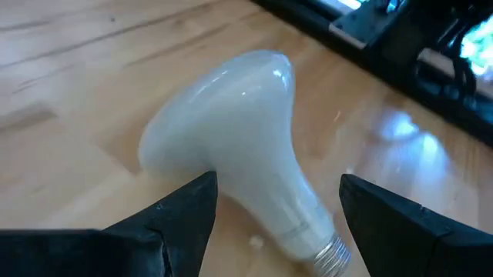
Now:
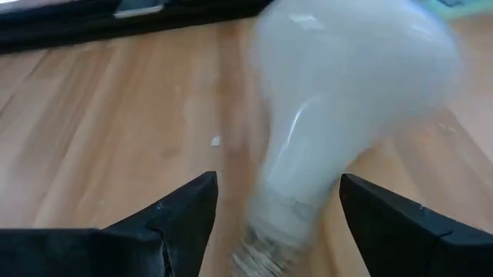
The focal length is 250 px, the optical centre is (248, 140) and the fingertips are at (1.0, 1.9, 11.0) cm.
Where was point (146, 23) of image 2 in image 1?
[339, 45]
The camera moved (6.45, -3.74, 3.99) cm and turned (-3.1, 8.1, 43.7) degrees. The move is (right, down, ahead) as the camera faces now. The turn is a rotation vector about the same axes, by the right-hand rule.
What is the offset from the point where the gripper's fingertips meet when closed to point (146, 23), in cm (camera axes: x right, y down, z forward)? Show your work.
In image 1: (339, 45)
Lens distortion: small
With the camera's turn undone = (339, 45) rotated by (3.1, -8.1, -43.7) degrees = (211, 8)
Disparity in x = 211 - 146 = 65 px
Pixels from centre = 211 - 248 = -37 px
Depth = (focal length · move right - pixels from centre · move ahead) / disparity = (250 · 6.45 - (-37) · 3.99) / 65 = (1612.5 - (-147.63)) / 65 = 1760.13 / 65 = 27.1 cm
Right of the camera ≈ -11.2 cm
Down from the camera ≈ -12.9 cm
Offset = (right, down, depth) - fingertips = (-11.2, -12.9, 27.1) - (1.0, 1.9, 11.0) = (-12.2, -14.8, 16.1) cm
If I closed now, would that point be between the fingertips? no
